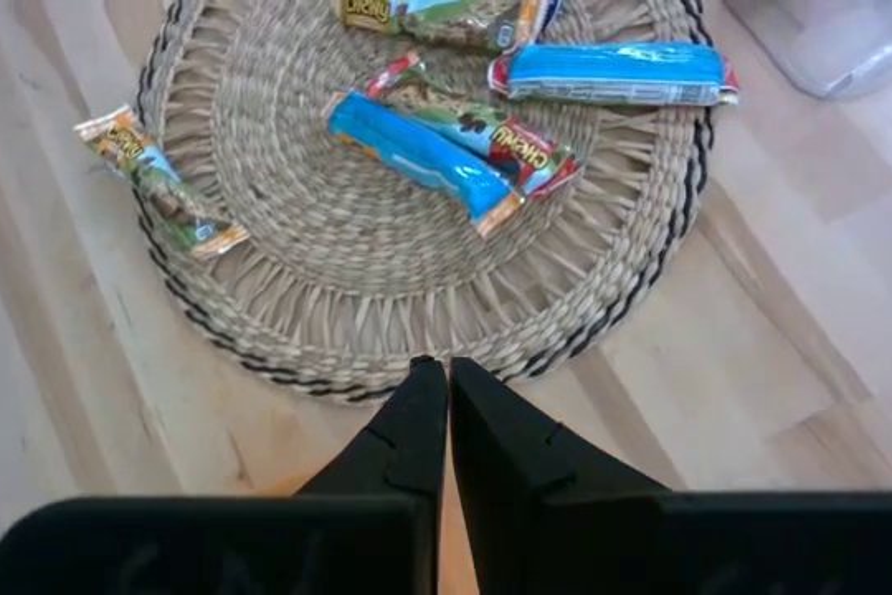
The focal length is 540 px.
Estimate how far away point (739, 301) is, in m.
0.281
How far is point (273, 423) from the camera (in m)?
0.329
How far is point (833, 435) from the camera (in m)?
0.262
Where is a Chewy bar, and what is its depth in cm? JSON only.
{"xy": [674, 73], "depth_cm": 28.2}
